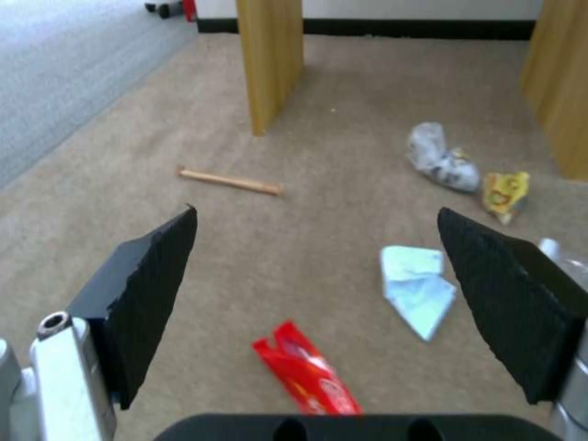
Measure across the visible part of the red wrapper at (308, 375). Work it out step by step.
Actual span ≈ 5.9 cm
Opposite edges: (288, 392), (326, 361)
Span in the image = √((326 - 288)² + (392 - 361)²) = 49 px
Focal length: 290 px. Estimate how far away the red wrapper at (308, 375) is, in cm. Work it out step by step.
Depth = focal length · actual span / span in the image = 290 · 5.9 / 49 = 34.9 cm
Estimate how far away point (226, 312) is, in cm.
46.2
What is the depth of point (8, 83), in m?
1.193
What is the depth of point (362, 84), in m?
0.903
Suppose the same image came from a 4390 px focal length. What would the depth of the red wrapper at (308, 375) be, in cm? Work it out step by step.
Depth = focal length · actual span / span in the image = 4390 · 5.9 / 49 = 528.6 cm
